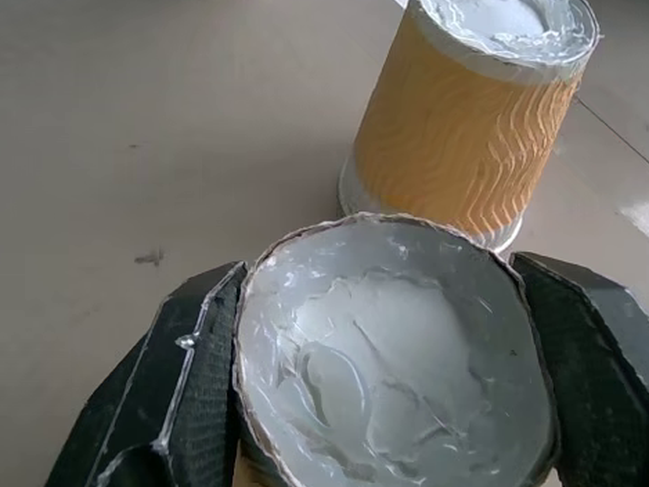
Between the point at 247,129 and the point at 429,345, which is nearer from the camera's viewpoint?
the point at 429,345

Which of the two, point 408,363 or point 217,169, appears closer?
point 408,363

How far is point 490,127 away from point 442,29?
0.103 ft

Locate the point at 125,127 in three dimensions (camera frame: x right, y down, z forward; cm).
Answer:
(-8.1, -4.7, 22.0)

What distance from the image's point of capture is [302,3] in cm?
27.7

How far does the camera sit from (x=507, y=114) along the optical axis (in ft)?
0.494

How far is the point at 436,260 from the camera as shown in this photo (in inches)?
3.91

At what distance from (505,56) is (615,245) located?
0.360 ft

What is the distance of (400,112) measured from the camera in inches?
6.73

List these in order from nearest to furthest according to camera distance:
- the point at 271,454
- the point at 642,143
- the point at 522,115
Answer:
the point at 271,454 < the point at 522,115 < the point at 642,143

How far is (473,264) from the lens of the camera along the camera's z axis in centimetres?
9.8

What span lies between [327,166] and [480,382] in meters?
0.145

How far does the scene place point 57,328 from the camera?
0.171m

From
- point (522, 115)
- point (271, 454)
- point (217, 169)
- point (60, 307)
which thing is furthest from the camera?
point (217, 169)

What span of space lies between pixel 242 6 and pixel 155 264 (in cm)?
15.4

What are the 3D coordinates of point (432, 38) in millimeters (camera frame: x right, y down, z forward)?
(30, -57, 148)

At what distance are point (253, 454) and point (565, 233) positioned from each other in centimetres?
17.1

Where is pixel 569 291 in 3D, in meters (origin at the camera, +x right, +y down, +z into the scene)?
(0.037, 0.007, 0.083)

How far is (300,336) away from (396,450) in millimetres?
23

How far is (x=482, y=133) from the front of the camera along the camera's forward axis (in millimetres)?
158

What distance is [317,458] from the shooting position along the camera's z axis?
0.078 meters

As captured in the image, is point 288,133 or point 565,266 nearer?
point 565,266

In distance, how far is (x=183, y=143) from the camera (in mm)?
218
